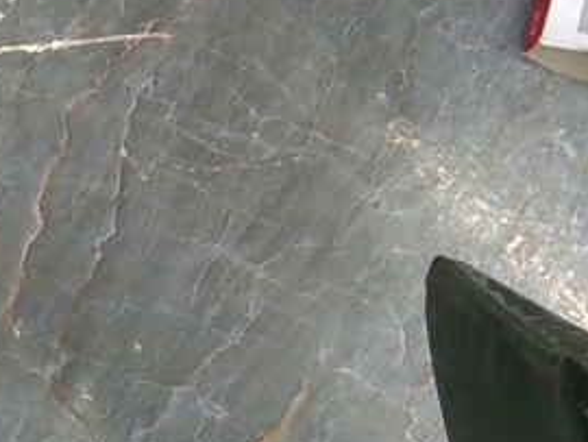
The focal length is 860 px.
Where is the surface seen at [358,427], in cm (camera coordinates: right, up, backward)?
(1.9, -6.3, -26.8)

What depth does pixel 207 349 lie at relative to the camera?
262 millimetres

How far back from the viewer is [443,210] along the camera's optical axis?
10.76 inches

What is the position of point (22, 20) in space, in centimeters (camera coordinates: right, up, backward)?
(-8.5, 6.3, -25.7)

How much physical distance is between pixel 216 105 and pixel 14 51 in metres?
0.066

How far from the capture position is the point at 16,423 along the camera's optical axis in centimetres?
25.4

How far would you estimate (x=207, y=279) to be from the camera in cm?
26.3

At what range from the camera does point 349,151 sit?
270 millimetres

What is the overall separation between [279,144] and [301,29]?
37 millimetres

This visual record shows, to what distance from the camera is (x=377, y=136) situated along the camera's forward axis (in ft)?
0.889

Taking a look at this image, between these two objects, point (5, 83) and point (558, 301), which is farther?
point (558, 301)

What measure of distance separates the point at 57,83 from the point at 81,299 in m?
0.067

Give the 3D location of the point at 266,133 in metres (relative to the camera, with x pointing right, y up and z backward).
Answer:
(-0.009, 0.027, -0.266)

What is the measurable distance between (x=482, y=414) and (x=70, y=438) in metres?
0.165

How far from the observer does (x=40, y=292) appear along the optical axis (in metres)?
0.256

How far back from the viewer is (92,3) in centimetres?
26.0

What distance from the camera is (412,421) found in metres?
0.270

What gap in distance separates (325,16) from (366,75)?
2.3 centimetres

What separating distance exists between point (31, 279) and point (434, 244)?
0.125 metres
